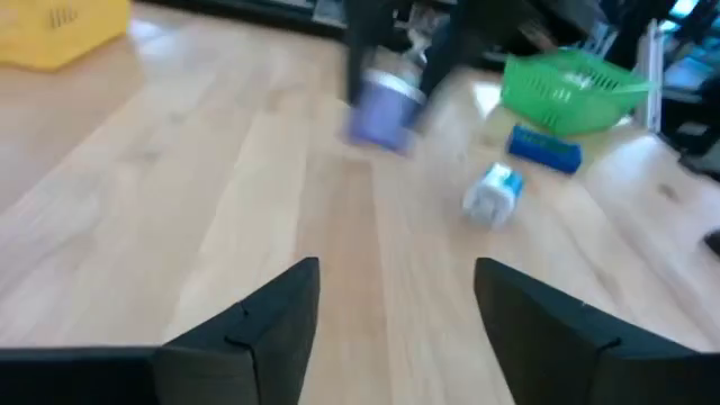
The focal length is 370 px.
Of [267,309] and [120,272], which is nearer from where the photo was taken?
[267,309]

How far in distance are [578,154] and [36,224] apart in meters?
0.39

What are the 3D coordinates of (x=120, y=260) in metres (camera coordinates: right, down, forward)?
(-0.114, 0.025, 0.169)

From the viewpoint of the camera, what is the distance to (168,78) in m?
0.31

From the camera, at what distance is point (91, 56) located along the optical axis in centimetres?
31.6

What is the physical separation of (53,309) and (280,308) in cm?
13.3

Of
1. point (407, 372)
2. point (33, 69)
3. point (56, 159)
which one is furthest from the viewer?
point (33, 69)

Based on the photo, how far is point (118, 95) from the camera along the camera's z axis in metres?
0.28

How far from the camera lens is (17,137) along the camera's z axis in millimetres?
219

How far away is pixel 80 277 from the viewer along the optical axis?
159 mm

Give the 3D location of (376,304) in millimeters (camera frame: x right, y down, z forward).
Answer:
(7, 48, 180)

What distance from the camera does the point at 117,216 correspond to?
0.19 m

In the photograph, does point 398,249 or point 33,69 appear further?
point 33,69

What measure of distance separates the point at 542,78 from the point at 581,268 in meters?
0.23

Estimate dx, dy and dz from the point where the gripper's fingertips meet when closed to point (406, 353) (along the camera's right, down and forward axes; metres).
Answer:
(0.009, 0.047, 0.053)

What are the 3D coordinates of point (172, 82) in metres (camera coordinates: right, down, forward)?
(-0.163, -0.106, 0.310)

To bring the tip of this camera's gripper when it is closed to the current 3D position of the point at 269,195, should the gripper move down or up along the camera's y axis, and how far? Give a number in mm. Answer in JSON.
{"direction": "up", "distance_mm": 26}

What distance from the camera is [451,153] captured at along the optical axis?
31.2 centimetres

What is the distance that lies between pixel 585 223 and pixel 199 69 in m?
0.36

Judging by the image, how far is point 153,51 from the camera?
349 mm

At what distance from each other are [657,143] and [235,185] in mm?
482

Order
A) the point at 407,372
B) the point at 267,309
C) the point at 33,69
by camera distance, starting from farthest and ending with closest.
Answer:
1. the point at 33,69
2. the point at 407,372
3. the point at 267,309

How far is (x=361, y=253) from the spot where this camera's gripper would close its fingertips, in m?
0.09

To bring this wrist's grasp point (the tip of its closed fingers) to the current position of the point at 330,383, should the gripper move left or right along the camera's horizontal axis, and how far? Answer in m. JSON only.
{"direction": "left", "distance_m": 0.023}

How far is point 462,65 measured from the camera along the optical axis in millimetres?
183

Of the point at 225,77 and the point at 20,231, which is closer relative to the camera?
the point at 20,231
